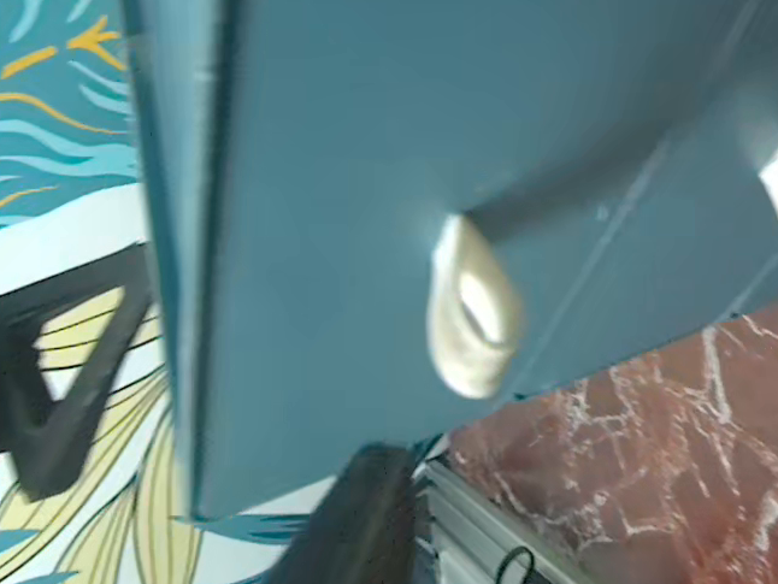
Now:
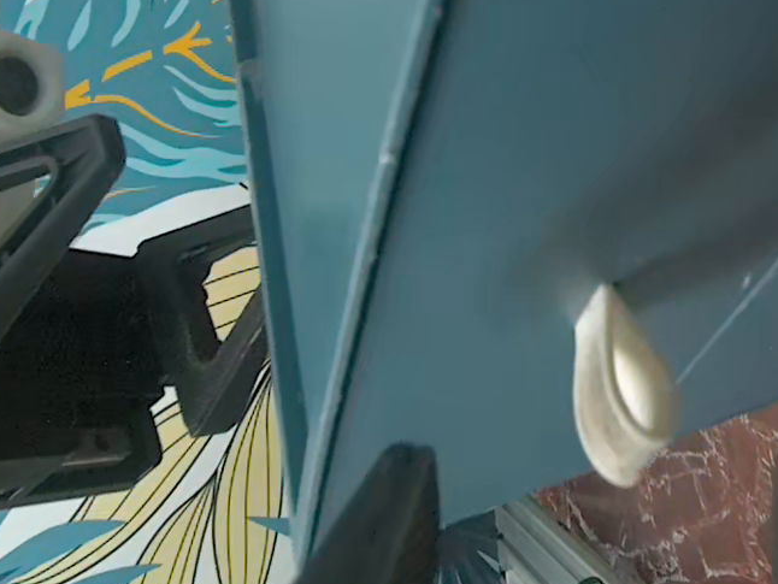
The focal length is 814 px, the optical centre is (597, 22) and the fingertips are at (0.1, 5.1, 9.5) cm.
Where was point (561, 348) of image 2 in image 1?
[418, 278]
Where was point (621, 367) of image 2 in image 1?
[470, 287]
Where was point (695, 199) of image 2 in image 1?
[525, 129]
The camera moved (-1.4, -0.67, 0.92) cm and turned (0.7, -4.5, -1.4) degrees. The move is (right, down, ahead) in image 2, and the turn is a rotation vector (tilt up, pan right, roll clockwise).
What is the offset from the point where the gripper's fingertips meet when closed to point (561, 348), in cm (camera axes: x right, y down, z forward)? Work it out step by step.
In image 1: (418, 278)
Lens distortion: small
Without the rotation = (418, 278) rotated by (-0.7, 4.5, 1.4) degrees = (477, 282)
Parallax in x = 477 - 561 = -84 px
Pixels from centre = 477 - 597 = -120 px
Depth = (focal length × move right - pixels from centre × move ahead) / parallax = (814 × (-1.4) - (-120) × 0.92) / (-84) = (-1139.6 - (-110.4)) / (-84) = -1029.2 / (-84) = 12.3 cm
Right of the camera ≈ -0.5 cm
Down from the camera ≈ 4.6 cm
From the fingertips = (right, down, depth) - fingertips = (-0.5, 4.6, 12.3) - (0.1, 5.1, 9.5) = (-0.6, -0.5, 2.8) cm
Between the fingers? no
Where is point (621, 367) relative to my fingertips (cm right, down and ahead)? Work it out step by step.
In image 1: (470, 287)
Lens distortion: small
Without the rotation = (470, 287) rotated by (-0.7, 4.5, 1.4) degrees = (528, 293)
Parallax in x = 528 - 621 = -93 px
Pixels from centre = 528 - 597 = -69 px
Depth = (focal length × move right - pixels from centre × move ahead) / parallax = (814 × (-1.4) - (-69) × 0.92) / (-93) = (-1139.6 - (-63.48)) / (-93) = -1076.12 / (-93) = 11.6 cm
Right of the camera ≈ 0.3 cm
Down from the camera ≈ 4.6 cm
From the fingertips = (right, down, depth) - fingertips = (0.3, 4.6, 11.6) - (0.1, 5.1, 9.5) = (0.2, -0.5, 2.1) cm
Between the fingers? no
